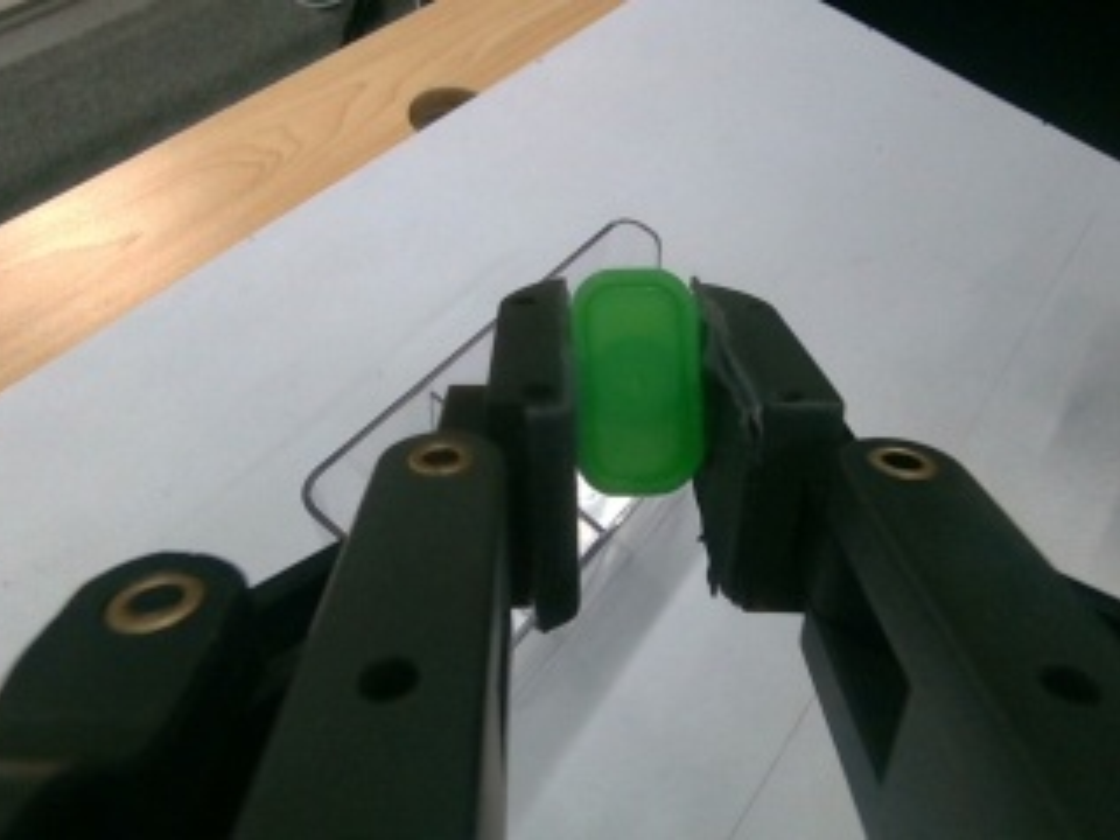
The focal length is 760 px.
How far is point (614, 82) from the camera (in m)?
0.426
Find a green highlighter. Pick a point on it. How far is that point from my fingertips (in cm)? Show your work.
Where the fingertips would meet: at (611, 387), depth ≈ 10.8 cm
Green highlighter: at (635, 320), depth ≈ 10.4 cm
Forward = object depth − fingertip depth = 10.4 − 10.8 = -0.4 cm
Right of the fingertips ≈ 0.3 cm
Down from the fingertips ≈ -0.9 cm
Distance = √(forward² + right² + down²) = √((-0.4)² + 0.3² + (-0.9)²) = 1.0 cm
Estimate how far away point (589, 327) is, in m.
0.104
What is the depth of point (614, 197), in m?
0.378
